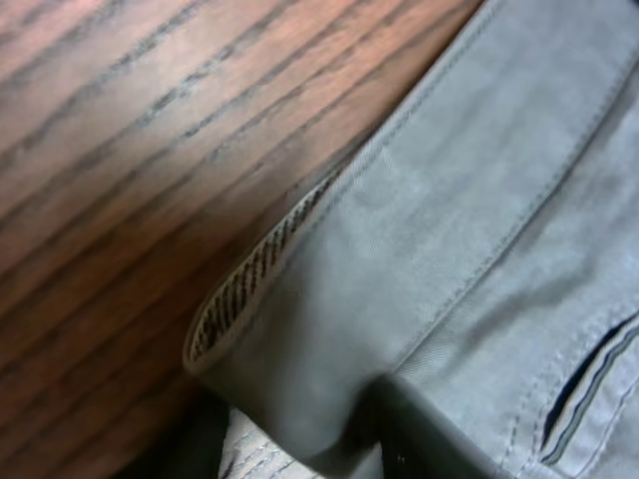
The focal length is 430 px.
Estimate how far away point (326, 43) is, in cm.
9.8
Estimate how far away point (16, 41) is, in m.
0.081
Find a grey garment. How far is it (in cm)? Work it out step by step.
Location: (499, 270)
Opposite edges: (458, 37), (458, 426)
Span in pixels = 426 - 37 = 389 px
Physical span ≈ 9.4 cm
Depth = focal length · physical span / span in pixels = 430 · 9.4 / 389 = 10.4 cm
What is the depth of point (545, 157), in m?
0.103
